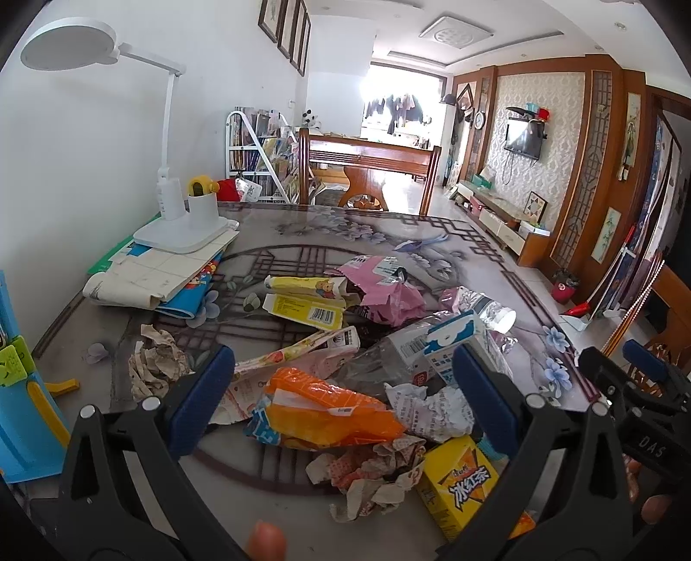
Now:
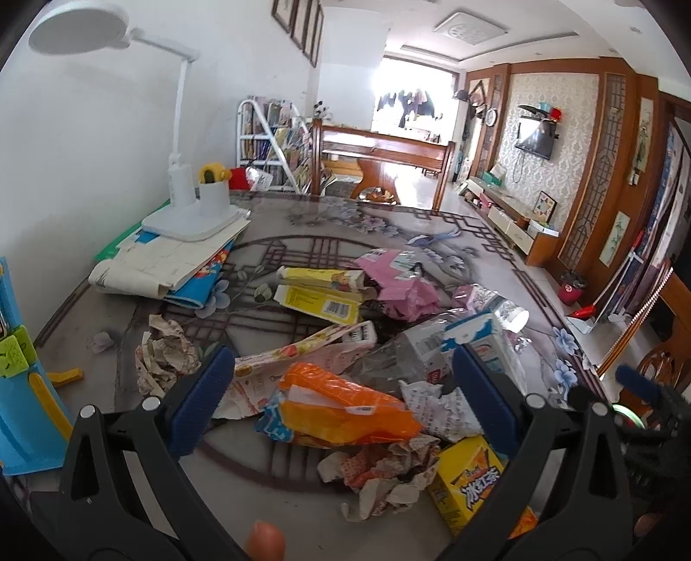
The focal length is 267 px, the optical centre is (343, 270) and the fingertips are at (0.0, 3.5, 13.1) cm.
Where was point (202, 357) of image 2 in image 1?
[193, 365]
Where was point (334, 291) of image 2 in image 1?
[319, 298]
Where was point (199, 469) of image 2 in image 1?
[194, 473]
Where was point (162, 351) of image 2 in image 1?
[154, 360]
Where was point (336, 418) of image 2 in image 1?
[319, 420]
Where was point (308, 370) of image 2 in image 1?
[292, 375]
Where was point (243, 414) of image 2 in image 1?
[233, 419]
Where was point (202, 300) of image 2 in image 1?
[193, 310]
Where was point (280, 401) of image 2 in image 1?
[266, 404]
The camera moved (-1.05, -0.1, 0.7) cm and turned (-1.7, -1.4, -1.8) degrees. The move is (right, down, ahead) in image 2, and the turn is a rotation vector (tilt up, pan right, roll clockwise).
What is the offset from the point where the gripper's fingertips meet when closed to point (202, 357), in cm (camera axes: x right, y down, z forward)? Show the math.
Match in image 1: (193, 365)
Lens distortion: too large to triangulate
Depth ≈ 25.3 cm
Right of the camera ≈ -15.6 cm
Down from the camera ≈ 9.6 cm
From the fingertips = (right, down, depth) - fingertips = (-15.6, 9.6, 25.3) - (0.0, 3.5, 13.1) = (-15.6, 6.1, 12.2) cm
Between the fingers? no
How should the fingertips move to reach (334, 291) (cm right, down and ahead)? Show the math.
Match in image 1: (319, 298)
Lens distortion: small
Corrected for the turn = (319, 298) rotated by (1.7, 1.4, 1.8) degrees = (325, 289)
Parallax in x = 325 - 334 = -9 px, too small to triangulate
Depth ≈ 28.2 cm
Right of the camera = (x - centre x) × depth / focal length = (334 - 343) × 28.2 / 267 = -1.0 cm
Down from the camera = (y - centre y) × depth / focal length = (291 - 270) × 28.2 / 267 = 2.2 cm
From the fingertips = (right, down, depth) - fingertips = (-1.0, 2.2, 28.2) - (0.0, 3.5, 13.1) = (-1.0, -1.3, 15.1) cm
Between the fingers? no
